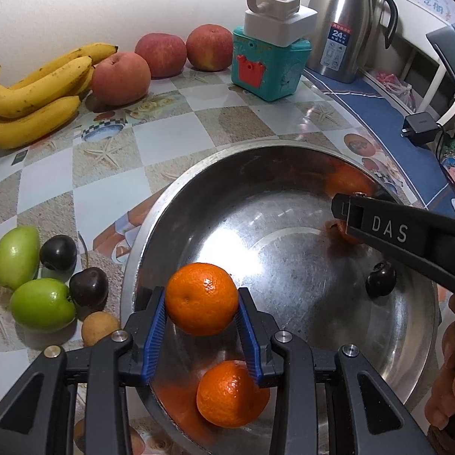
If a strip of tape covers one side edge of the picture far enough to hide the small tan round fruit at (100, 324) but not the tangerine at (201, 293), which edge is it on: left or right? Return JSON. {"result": "left"}
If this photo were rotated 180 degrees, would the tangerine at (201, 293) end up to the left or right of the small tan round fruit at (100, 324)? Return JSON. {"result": "left"}
